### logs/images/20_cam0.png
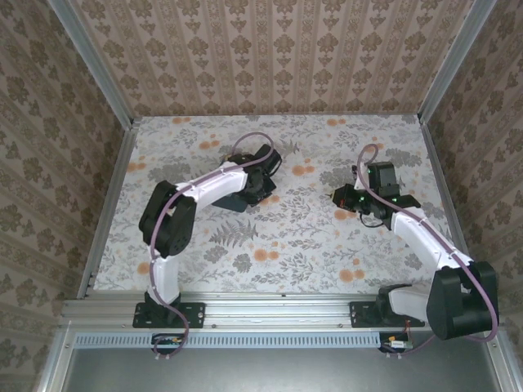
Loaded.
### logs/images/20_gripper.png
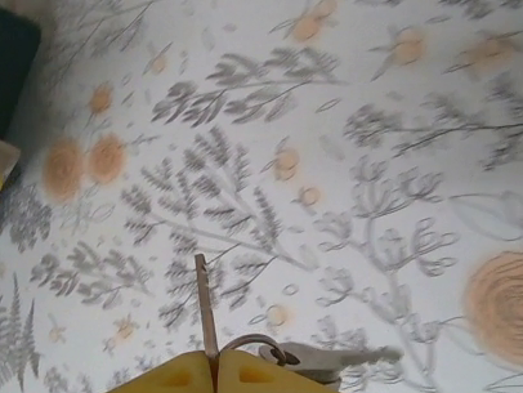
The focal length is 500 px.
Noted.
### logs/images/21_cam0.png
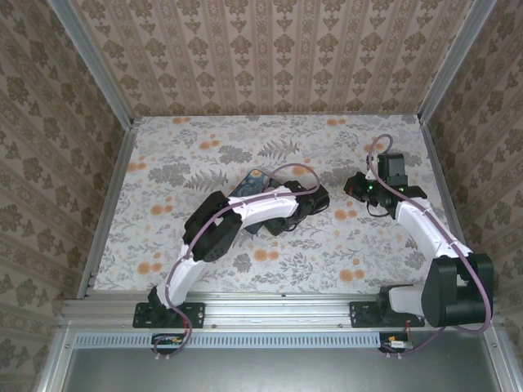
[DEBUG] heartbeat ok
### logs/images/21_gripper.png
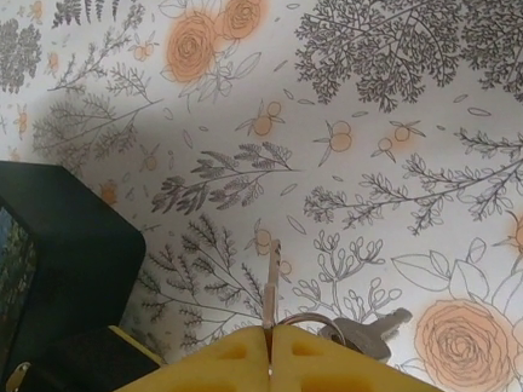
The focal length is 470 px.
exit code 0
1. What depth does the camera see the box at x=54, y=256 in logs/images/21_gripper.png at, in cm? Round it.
25 centimeters
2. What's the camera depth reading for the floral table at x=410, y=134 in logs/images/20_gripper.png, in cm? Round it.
20 centimeters
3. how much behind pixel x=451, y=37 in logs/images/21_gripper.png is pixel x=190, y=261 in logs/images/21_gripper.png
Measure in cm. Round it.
8 centimeters
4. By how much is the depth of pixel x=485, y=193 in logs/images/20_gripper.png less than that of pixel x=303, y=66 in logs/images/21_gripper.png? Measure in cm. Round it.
5 centimeters
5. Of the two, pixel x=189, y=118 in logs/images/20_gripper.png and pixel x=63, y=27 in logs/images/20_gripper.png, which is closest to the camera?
pixel x=189, y=118 in logs/images/20_gripper.png
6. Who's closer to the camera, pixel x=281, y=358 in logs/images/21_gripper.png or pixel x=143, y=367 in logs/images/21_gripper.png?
pixel x=281, y=358 in logs/images/21_gripper.png
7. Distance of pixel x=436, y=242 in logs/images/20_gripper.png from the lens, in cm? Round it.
20 centimeters
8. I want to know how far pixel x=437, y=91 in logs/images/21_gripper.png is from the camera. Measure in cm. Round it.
20 centimeters
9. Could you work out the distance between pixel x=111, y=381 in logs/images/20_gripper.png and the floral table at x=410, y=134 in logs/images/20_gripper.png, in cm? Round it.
21 centimeters
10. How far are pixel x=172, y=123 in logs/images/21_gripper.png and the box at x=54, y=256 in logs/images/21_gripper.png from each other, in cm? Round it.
10 centimeters
